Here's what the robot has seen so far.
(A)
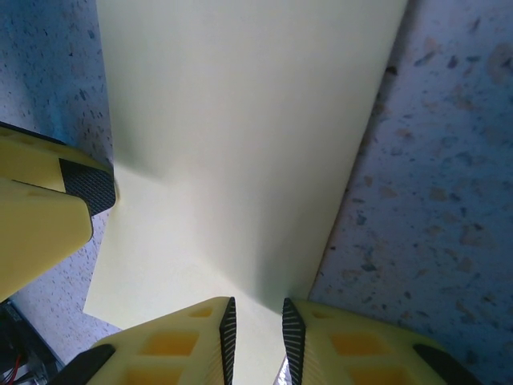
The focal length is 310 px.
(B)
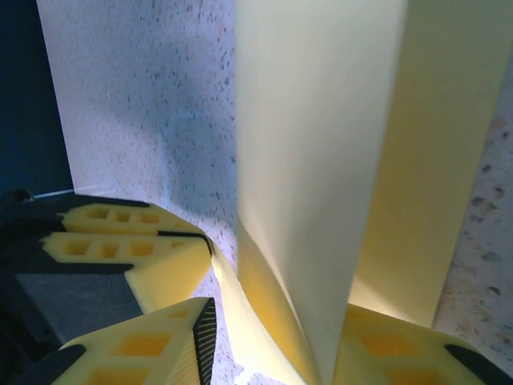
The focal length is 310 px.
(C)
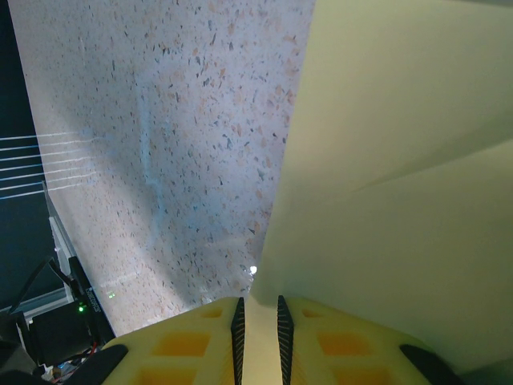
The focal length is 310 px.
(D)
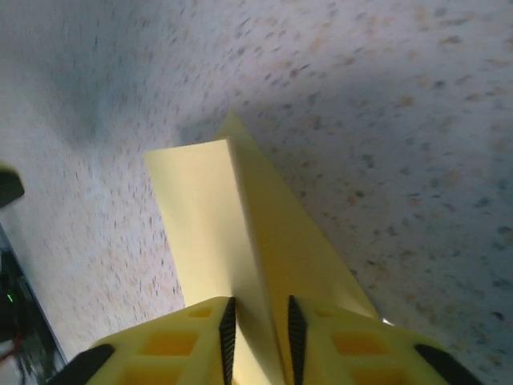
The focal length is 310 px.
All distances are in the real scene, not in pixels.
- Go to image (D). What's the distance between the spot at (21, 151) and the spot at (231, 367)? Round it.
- approximately 16 in
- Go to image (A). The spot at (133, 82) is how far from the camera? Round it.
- approximately 4 in
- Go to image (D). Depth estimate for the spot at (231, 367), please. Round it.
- approximately 3 in
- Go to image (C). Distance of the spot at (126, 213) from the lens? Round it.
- approximately 8 in
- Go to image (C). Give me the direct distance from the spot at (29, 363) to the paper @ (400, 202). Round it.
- approximately 7 in
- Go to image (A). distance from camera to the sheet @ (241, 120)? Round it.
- approximately 3 in
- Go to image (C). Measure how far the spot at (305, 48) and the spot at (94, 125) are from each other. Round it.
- approximately 8 in
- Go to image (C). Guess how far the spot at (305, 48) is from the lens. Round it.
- approximately 3 in
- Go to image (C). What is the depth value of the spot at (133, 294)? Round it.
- approximately 10 in
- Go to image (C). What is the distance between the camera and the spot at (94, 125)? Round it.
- approximately 9 in
